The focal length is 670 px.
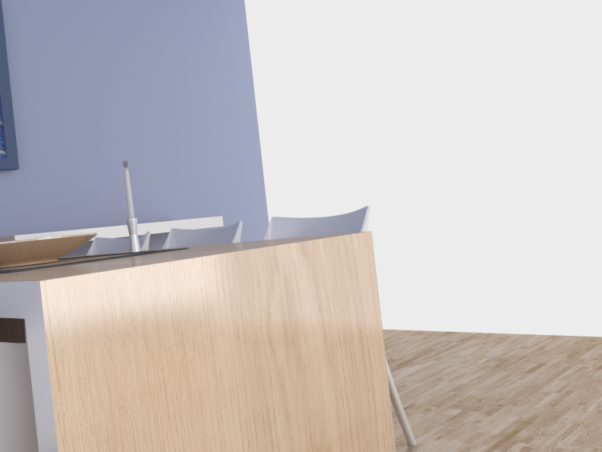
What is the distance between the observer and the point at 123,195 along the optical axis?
4.04 meters

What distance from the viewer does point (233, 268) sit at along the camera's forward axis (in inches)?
58.7

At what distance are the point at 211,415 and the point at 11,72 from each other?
282cm

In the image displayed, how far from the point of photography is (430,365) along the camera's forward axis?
330 cm

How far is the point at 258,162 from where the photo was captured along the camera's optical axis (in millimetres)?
4956

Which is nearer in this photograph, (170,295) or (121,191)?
(170,295)

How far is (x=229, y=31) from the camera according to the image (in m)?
4.83

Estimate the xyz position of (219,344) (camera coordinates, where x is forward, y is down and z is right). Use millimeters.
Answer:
(1443, 254, -176)

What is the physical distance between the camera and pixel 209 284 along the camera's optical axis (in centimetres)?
144

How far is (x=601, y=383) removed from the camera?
107 inches

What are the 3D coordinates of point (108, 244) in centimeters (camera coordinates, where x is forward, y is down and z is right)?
(322, 9, -93)

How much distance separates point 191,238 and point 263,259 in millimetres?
1313

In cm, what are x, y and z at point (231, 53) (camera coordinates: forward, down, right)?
(483, -125, -50)

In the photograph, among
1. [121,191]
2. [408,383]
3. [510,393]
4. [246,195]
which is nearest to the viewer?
[510,393]

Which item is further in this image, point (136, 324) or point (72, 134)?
point (72, 134)

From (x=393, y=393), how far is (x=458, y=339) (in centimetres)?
174

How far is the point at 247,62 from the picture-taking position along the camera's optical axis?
195 inches

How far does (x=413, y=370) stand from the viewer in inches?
127

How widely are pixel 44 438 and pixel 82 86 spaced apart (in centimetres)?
307

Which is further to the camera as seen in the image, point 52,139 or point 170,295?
point 52,139

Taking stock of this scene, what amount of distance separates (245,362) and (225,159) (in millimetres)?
3327

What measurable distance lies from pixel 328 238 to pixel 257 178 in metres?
3.23

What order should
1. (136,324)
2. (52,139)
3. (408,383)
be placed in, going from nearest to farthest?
(136,324) → (408,383) → (52,139)
